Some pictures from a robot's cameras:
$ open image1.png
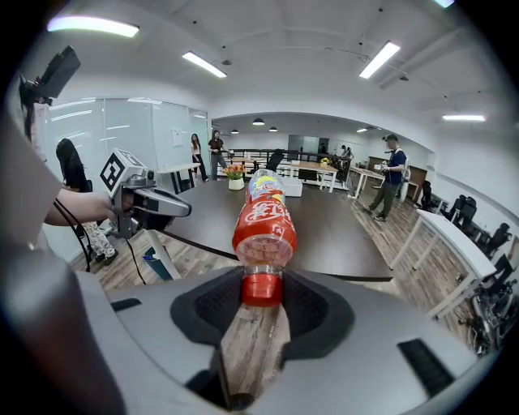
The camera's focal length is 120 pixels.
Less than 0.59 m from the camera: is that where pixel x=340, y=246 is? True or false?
True.
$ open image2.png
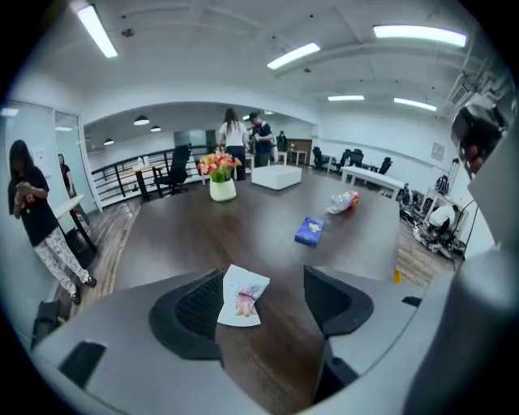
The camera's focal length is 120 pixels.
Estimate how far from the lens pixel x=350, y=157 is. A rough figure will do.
Approximately 3.6 m.
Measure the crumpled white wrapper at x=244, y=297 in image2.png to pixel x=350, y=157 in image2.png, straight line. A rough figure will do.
Approximately 4.9 m.
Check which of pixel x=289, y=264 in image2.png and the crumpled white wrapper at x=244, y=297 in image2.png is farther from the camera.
Pixel x=289, y=264 in image2.png.
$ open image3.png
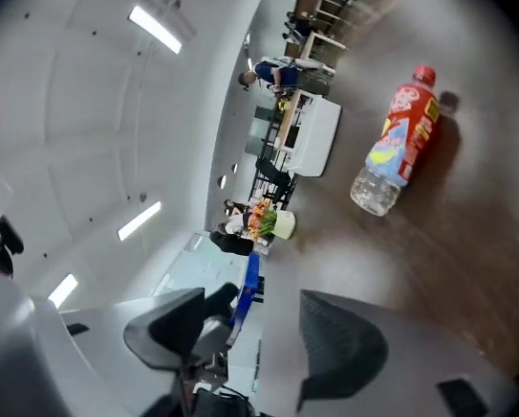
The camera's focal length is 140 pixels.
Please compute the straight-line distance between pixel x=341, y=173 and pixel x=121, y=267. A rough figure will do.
Approximately 4.0 m.
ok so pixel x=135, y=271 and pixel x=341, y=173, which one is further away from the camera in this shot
Pixel x=135, y=271.
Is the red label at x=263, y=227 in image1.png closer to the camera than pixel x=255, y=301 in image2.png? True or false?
True.
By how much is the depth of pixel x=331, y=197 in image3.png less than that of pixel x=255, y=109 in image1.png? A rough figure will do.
2.9 m.
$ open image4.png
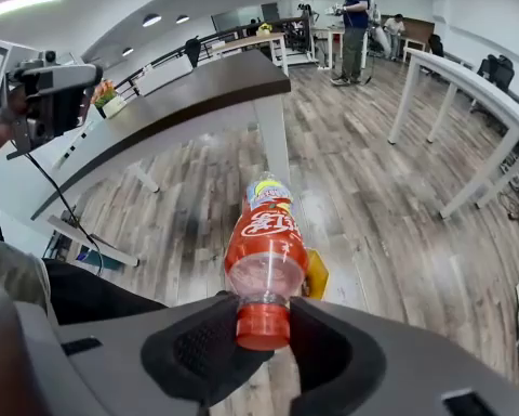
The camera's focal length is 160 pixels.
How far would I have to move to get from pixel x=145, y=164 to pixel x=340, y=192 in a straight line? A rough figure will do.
Approximately 2.1 m.
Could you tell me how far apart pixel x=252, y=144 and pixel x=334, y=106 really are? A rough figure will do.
Approximately 1.1 m.
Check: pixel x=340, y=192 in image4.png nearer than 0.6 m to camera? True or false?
False.
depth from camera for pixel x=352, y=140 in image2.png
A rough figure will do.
Approximately 4.2 m.
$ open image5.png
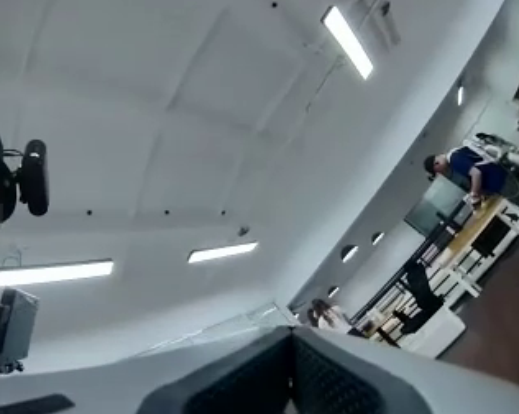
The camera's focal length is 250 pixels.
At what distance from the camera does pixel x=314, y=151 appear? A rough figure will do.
Approximately 4.6 m.
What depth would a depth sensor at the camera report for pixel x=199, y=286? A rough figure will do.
Approximately 4.5 m.
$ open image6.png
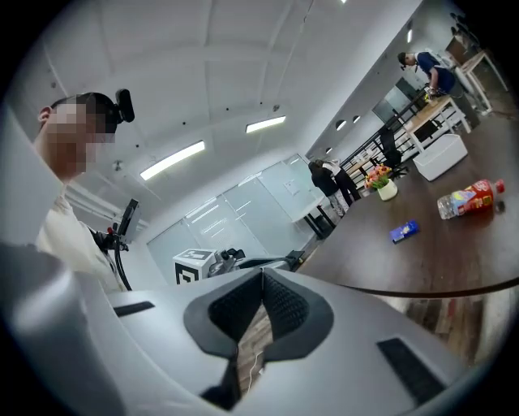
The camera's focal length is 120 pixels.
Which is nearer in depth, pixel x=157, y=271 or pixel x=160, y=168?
Pixel x=160, y=168.
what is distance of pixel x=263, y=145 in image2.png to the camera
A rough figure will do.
Approximately 2.4 m.
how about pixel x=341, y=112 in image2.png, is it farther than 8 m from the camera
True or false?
False.
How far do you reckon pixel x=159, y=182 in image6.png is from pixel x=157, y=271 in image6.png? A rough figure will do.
Approximately 2.2 m.
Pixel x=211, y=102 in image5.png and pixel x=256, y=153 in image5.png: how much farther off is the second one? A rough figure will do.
Approximately 1.0 m.
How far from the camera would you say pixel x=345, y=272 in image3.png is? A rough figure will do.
Approximately 0.2 m.
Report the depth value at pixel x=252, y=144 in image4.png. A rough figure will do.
Approximately 1.4 m.
